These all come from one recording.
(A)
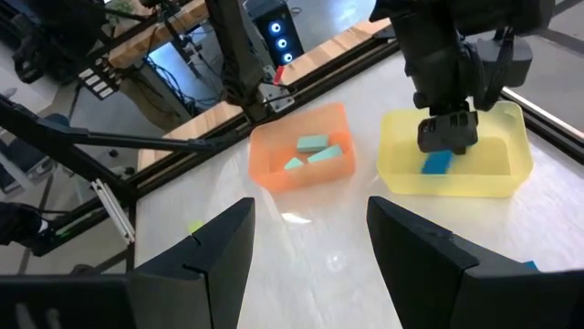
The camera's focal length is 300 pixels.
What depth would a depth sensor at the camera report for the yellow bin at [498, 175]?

36.7 cm

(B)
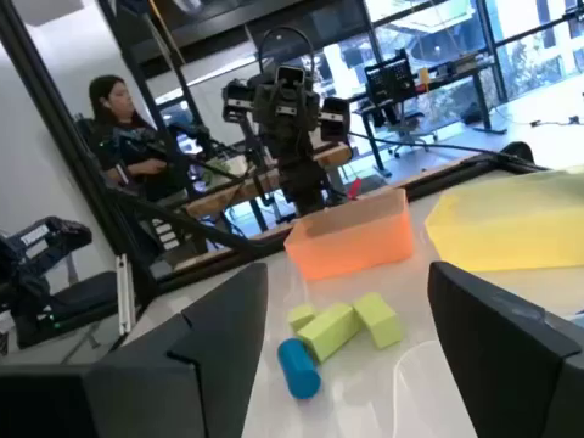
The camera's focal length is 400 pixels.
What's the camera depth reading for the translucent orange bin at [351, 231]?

54.1 cm

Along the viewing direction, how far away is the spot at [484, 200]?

51.1 cm

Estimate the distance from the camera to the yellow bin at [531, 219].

38.6 cm

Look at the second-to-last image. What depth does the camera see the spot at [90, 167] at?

61.0 cm

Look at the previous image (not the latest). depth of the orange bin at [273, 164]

59.9 cm

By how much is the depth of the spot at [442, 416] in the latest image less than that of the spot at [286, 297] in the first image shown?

15.1 cm

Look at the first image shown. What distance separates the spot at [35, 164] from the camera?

196.1 cm

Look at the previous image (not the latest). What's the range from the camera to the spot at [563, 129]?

41.5 cm

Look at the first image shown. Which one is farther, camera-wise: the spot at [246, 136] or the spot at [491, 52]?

the spot at [246, 136]

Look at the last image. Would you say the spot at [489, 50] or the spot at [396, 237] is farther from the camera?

the spot at [489, 50]

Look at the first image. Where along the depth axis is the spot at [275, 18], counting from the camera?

196.0 cm

